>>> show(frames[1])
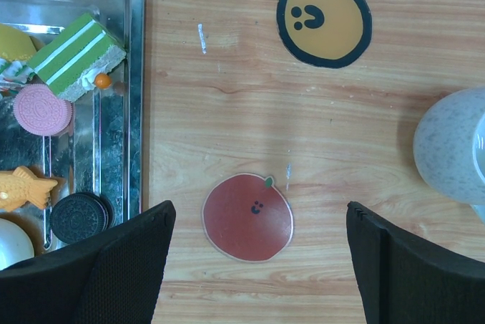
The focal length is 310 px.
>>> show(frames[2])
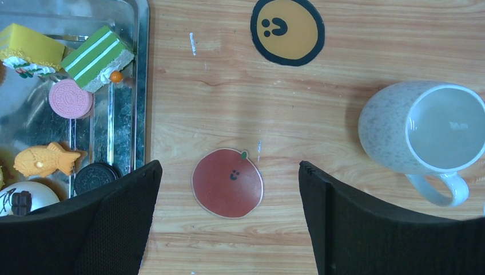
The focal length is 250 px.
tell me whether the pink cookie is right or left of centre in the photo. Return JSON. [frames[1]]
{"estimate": "left"}

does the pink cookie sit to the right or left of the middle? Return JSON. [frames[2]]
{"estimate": "left"}

